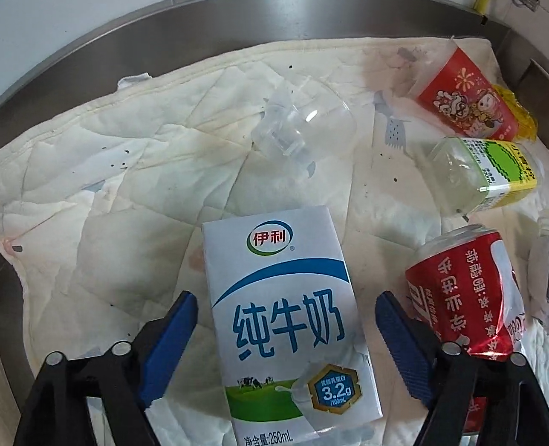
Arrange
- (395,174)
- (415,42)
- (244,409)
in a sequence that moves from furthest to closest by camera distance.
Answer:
(415,42) → (395,174) → (244,409)

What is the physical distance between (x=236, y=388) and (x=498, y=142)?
0.264 metres

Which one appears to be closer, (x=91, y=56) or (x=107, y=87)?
(x=91, y=56)

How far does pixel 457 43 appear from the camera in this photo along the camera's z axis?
24.4cm

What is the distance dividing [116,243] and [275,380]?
5.18 inches

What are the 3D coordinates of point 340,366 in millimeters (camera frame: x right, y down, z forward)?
(27, 60, 96)

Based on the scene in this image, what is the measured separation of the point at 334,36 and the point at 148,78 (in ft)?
0.509

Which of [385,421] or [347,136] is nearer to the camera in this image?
[385,421]

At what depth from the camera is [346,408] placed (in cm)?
8.7

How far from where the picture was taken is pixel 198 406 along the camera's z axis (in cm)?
11.8

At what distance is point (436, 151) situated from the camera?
0.173 m

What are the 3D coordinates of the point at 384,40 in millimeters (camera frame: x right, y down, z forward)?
(108, -186, 202)

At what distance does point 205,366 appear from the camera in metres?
0.129

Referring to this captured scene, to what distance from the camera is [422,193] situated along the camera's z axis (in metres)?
0.184

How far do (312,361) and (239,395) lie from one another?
3.3 cm

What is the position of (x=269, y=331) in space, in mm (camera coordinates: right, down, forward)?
(-2, 44, 101)

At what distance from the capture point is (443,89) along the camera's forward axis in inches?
7.33

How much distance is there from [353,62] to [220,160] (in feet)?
0.513

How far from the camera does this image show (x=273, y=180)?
7.26 inches

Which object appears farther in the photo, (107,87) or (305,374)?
(107,87)

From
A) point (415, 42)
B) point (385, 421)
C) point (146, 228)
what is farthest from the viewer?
point (415, 42)

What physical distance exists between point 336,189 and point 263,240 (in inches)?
3.39

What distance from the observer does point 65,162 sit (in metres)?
0.121
